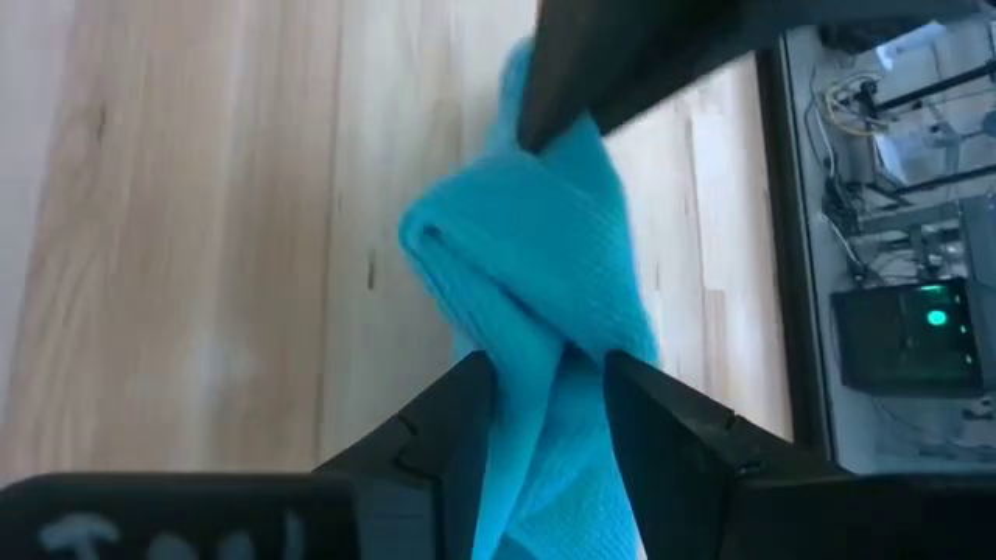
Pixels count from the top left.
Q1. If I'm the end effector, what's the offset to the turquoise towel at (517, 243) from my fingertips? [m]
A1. left by 0.007, up by 0.027 and forward by 0.002

